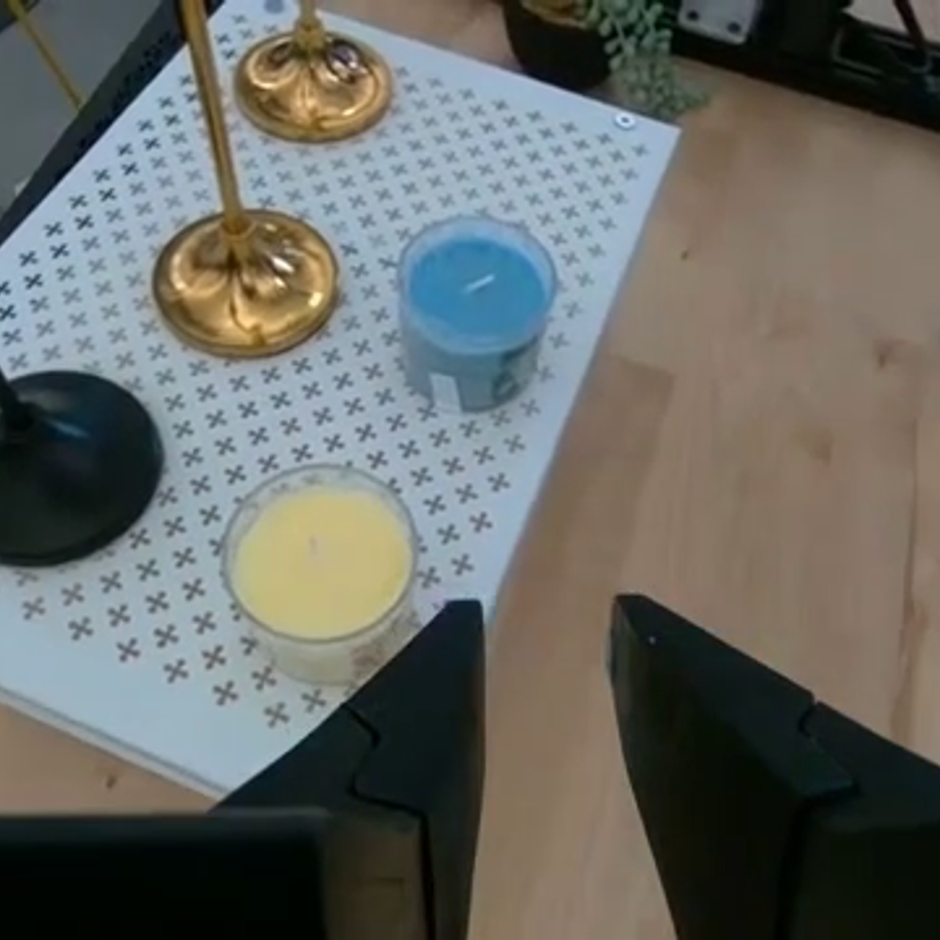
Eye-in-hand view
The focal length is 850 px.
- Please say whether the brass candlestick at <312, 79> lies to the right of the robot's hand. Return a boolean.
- False
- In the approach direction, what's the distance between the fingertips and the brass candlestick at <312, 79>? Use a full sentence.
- The approach-axis offset between the TCP and the brass candlestick at <312, 79> is 11.2 inches.
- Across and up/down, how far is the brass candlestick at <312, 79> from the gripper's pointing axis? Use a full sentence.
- The in-plane displacement from the gripper axis to the brass candlestick at <312, 79> amounts to 2.9 inches left and 3.6 inches up.
